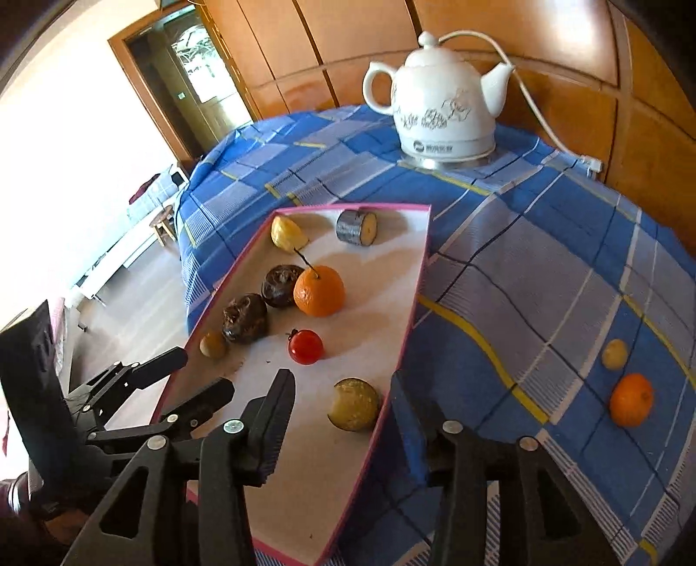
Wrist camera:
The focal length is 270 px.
Estimate how far the cloth at (522, 305) lies from the bitten fruit at (353, 404) in the physical scene. (in millimetres) No need to be exact. Answer: approx. 152 millimeters
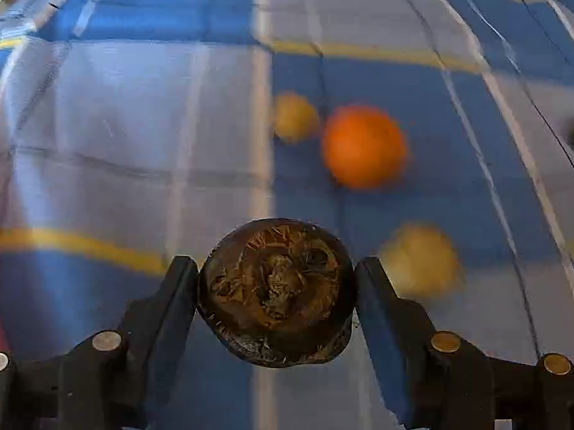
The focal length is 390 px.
Estimate how far the dark brown round fruit at (276, 302) lies from the small yellow fruit at (295, 117) in the physical scene. (in millimetres) No need to be exact. Answer: approx. 116 millimeters
